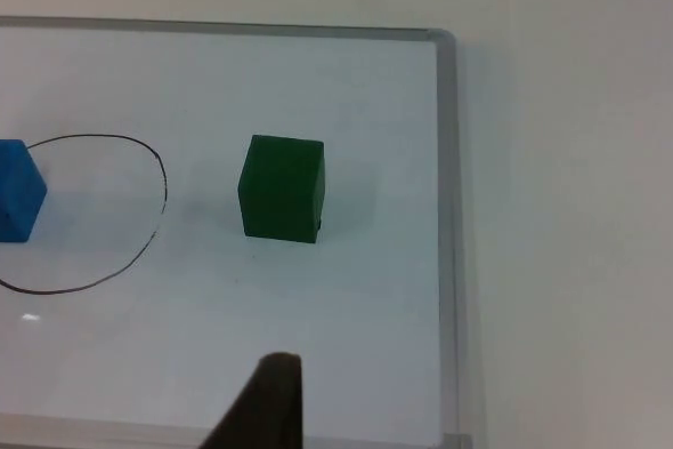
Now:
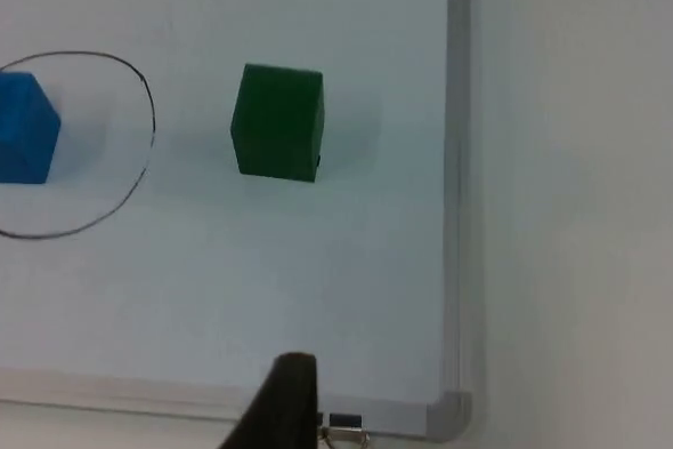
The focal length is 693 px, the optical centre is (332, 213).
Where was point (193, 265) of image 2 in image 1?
[197, 318]
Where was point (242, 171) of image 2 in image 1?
[248, 233]
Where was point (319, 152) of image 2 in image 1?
[320, 217]
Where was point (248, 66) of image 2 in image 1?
[255, 137]
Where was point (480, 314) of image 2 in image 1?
[476, 364]
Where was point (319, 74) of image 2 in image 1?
[321, 143]
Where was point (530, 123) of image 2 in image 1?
[516, 195]
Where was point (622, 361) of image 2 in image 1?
[616, 408]
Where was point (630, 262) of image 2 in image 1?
[617, 316]
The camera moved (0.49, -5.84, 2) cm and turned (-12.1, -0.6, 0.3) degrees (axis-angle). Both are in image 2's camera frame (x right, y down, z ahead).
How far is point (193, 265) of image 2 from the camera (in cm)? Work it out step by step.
Same point in image 1: (197, 318)
Lens distortion: small
Without the rotation = (197, 318) rotated by (12.1, 0.6, -0.3) degrees = (206, 171)
Disparity in y = 171 - 265 = -94 px
Pixels from centre = 171 - 213 = -42 px
Depth = (focal length * move down - pixels from centre * move ahead) / disparity = (693 * (-5.84) - (-42) * 2) / (-94) = (-4047.12 - (-84)) / (-94) = -3963.12 / (-94) = 42.2 cm
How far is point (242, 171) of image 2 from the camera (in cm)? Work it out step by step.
Same point in image 1: (248, 233)
Lens distortion: small
Without the rotation = (248, 233) rotated by (12.1, 0.6, -0.3) degrees = (254, 86)
Disparity in y = 86 - 171 = -85 px
Pixels from centre = 86 - 213 = -127 px
Depth = (focal length * move down - pixels from centre * move ahead) / disparity = (693 * (-5.84) - (-127) * 2) / (-85) = (-4047.12 - (-254)) / (-85) = -3793.12 / (-85) = 44.6 cm
